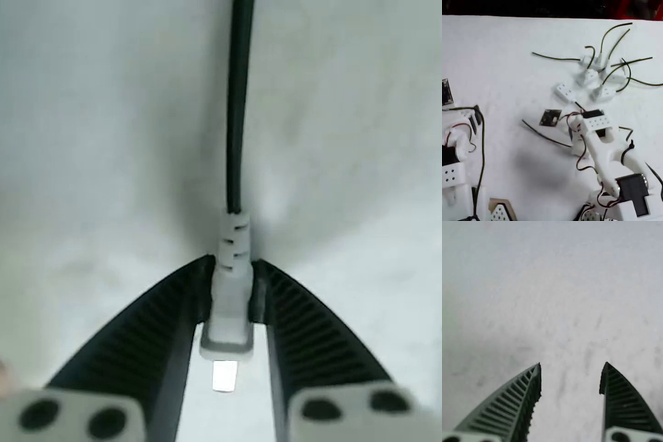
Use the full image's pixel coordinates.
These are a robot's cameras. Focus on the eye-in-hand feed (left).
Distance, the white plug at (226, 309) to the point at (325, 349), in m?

It's about 0.03 meters.

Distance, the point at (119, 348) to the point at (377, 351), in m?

It's about 0.09 meters.

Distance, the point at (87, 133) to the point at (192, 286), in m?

It's about 0.05 meters.

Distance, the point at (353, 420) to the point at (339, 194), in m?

It's about 0.06 meters.

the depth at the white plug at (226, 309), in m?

Somewhere near 0.12 meters.

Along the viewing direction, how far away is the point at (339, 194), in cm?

Estimated at 11 centimeters.

